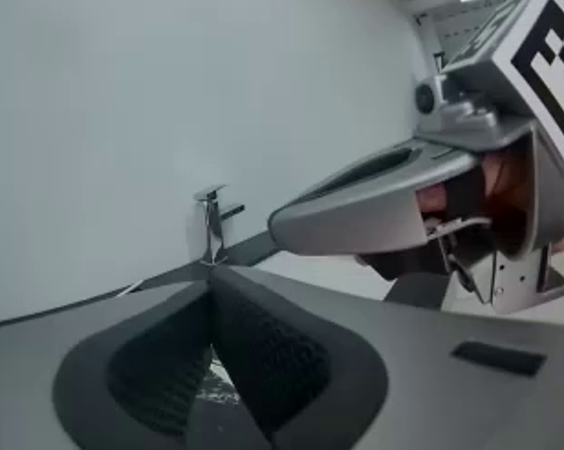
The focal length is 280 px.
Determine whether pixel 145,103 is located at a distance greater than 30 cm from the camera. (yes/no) Yes
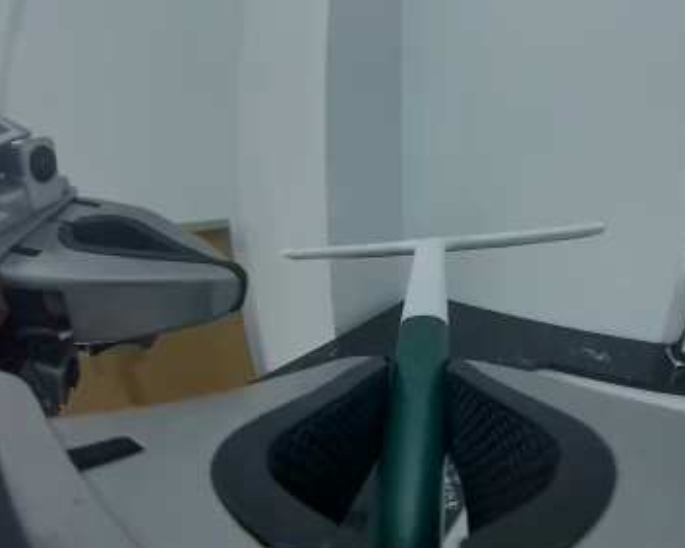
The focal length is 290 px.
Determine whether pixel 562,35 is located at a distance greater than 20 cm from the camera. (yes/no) Yes
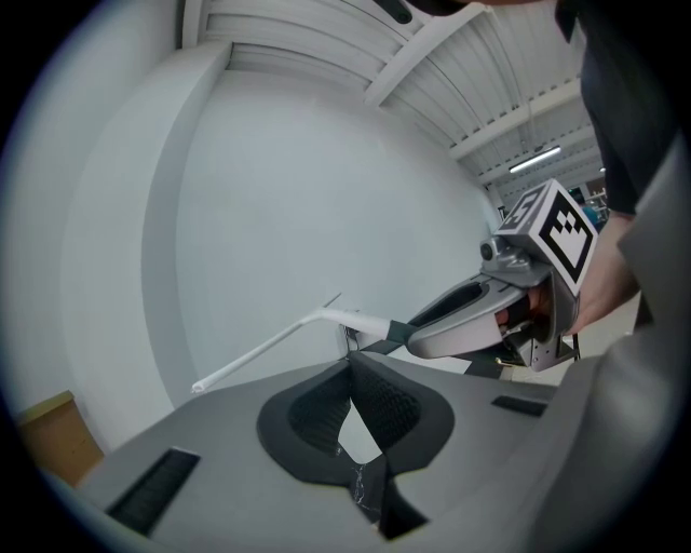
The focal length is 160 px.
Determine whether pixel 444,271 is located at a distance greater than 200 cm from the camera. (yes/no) No
